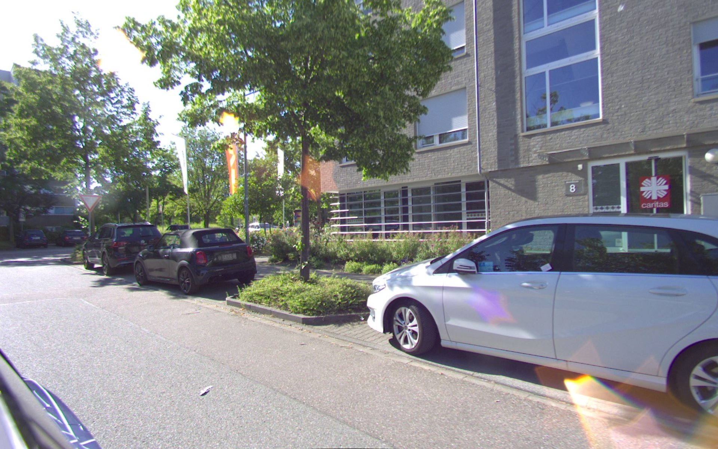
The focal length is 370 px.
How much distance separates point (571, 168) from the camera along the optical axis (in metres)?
10.3

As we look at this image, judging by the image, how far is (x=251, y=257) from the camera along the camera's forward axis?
29.7 ft

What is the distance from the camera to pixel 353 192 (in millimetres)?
16495

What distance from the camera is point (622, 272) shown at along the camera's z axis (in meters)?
3.05

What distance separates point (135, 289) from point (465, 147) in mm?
10514

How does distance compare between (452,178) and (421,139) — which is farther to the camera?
(452,178)

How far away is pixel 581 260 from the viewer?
3301 millimetres

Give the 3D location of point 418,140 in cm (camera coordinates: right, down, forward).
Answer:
(100, -124, 571)

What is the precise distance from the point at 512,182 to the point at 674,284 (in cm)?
909

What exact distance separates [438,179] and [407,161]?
7883 millimetres

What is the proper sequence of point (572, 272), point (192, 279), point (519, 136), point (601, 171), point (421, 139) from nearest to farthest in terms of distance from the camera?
point (572, 272) → point (421, 139) → point (192, 279) → point (601, 171) → point (519, 136)

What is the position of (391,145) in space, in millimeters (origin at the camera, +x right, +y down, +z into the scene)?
(556, -1109, 5492)

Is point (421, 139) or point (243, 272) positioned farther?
point (243, 272)

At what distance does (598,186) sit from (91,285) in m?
13.9

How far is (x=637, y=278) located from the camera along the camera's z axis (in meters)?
2.98

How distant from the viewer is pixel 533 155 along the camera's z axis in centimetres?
1097

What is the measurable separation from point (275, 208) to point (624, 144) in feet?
51.5

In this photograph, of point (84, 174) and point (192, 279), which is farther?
point (84, 174)

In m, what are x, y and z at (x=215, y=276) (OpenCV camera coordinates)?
(-3.08, 1.15, 8.33)

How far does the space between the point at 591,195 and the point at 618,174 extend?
796 millimetres

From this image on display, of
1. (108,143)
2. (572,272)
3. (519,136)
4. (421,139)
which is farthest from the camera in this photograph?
(108,143)

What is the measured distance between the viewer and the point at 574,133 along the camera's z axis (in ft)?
33.7

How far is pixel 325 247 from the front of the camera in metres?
11.8
